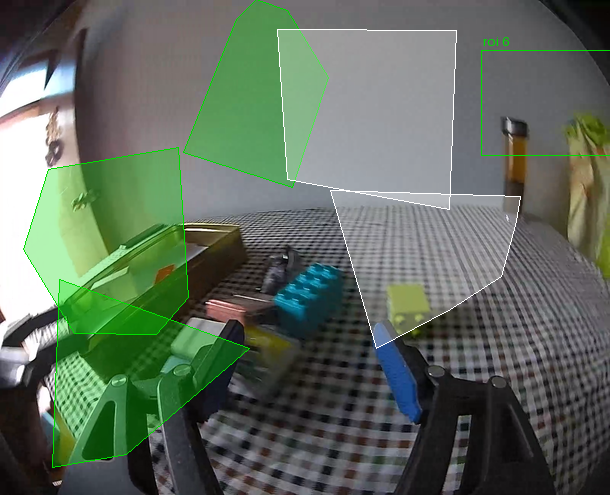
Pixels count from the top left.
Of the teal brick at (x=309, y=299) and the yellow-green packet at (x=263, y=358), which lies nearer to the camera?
The yellow-green packet.
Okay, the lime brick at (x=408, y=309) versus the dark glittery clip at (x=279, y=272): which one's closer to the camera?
The lime brick.
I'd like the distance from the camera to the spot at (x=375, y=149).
43.4 cm.
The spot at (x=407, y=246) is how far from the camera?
31.0 cm.
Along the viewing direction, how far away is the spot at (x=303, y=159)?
48.6 cm.
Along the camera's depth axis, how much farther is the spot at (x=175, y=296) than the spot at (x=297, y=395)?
9.0 cm.
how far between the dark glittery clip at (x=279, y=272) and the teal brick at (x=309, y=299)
6.7 cm.
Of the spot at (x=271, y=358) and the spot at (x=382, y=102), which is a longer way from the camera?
The spot at (x=382, y=102).
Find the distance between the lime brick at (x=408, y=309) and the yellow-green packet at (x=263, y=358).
11.3 cm.
